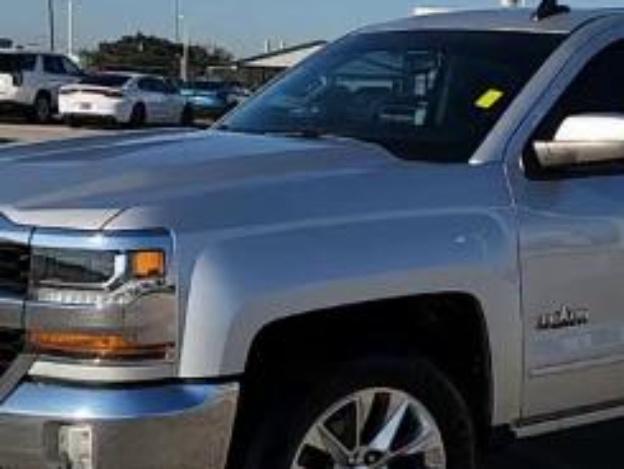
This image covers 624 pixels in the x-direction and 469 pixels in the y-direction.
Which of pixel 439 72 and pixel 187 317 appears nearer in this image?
pixel 187 317

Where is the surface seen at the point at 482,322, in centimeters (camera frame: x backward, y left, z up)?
(-503, -55, -28)

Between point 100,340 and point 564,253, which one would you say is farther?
point 564,253

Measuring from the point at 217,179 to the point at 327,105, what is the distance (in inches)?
49.7

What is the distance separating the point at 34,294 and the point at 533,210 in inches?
65.0

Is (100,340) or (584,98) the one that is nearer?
(100,340)

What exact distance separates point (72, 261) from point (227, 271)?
42cm

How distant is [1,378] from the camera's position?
14.9ft

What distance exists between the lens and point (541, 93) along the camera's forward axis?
5382 millimetres

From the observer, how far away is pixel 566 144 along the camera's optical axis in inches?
203

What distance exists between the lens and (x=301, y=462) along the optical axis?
15.4ft

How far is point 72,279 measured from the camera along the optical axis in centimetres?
442

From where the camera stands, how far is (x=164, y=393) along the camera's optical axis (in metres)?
4.39

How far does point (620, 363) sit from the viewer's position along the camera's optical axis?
5.40 metres

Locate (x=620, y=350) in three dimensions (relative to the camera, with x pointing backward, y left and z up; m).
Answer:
(-5.39, -1.07, -0.40)

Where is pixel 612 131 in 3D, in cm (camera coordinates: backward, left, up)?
(-505, -97, 34)

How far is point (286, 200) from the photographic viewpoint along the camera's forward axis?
466cm

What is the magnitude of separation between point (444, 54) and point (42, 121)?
37.7 m

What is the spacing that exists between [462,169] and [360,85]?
99 centimetres

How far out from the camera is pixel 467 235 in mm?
4943

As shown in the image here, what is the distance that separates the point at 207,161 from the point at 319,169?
1.17 ft
